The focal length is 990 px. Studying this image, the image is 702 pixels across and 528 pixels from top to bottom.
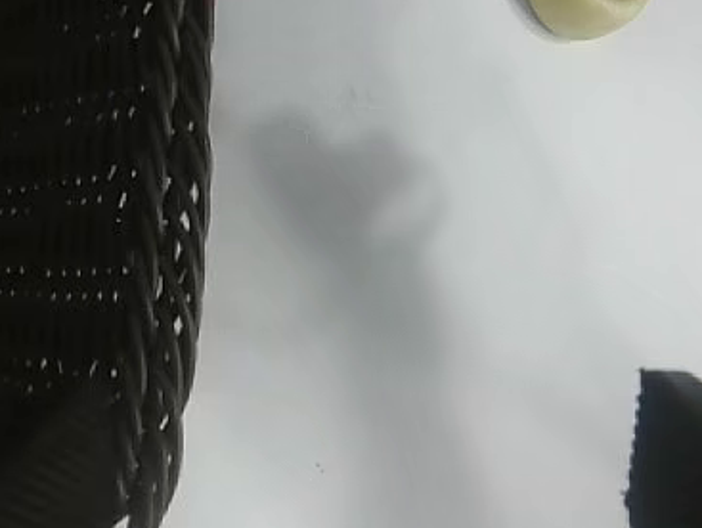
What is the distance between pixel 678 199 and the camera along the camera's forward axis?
0.562 m

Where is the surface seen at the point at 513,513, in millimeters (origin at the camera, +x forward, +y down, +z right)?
(450, 112, 73)

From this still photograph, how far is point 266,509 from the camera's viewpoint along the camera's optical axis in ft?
1.230

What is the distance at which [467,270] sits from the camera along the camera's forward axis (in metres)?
0.455

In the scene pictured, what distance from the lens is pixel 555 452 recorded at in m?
0.472

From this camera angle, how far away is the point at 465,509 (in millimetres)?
433

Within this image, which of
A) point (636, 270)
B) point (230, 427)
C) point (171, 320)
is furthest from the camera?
point (636, 270)

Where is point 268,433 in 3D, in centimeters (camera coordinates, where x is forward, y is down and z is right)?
(38.1, 6.4, -3.1)

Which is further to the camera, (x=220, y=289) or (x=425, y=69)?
(x=425, y=69)

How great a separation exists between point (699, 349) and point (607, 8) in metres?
0.198

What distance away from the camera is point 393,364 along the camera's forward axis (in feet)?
1.382

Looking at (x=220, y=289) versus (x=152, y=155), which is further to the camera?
(x=220, y=289)

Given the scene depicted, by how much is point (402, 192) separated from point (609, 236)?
0.465ft

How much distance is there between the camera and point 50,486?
101 mm

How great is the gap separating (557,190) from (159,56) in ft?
0.995

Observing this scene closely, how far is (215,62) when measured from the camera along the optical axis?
1.277 feet

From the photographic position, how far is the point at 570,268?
49.9 centimetres

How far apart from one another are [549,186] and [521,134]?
0.101 feet

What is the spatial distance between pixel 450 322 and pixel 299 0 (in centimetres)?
15.6

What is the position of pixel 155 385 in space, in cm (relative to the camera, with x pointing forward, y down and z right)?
(23.1, 2.8, -4.5)

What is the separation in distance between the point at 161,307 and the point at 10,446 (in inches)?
5.26

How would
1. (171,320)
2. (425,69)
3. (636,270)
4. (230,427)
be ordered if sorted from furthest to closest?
1. (636,270)
2. (425,69)
3. (230,427)
4. (171,320)

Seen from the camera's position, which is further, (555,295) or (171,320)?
(555,295)
